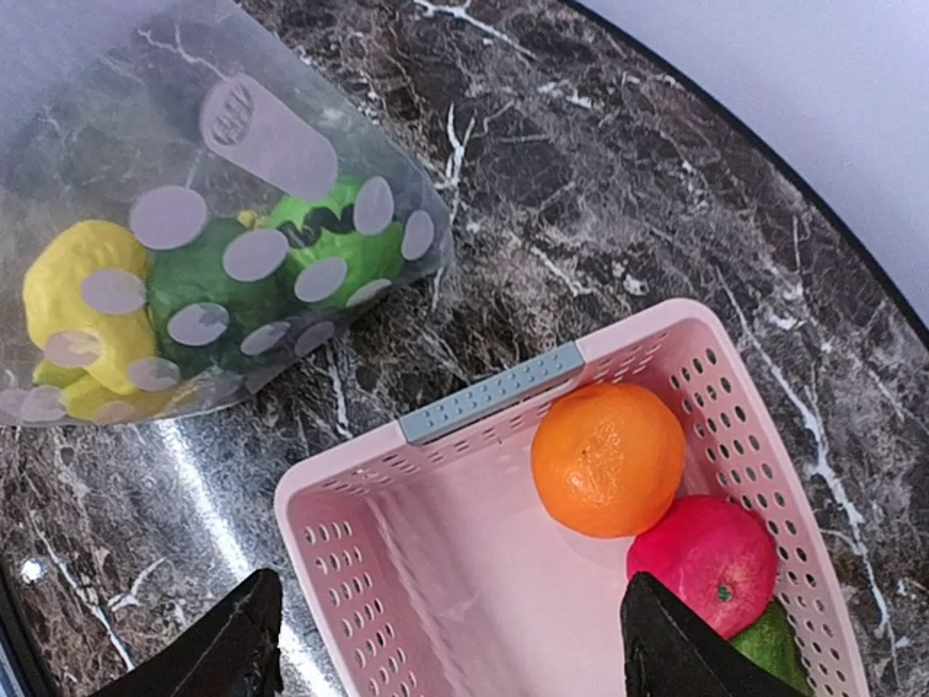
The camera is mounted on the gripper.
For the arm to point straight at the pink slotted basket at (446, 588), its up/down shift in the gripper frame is 5 inches down.
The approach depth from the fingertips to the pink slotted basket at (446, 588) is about 4 inches.
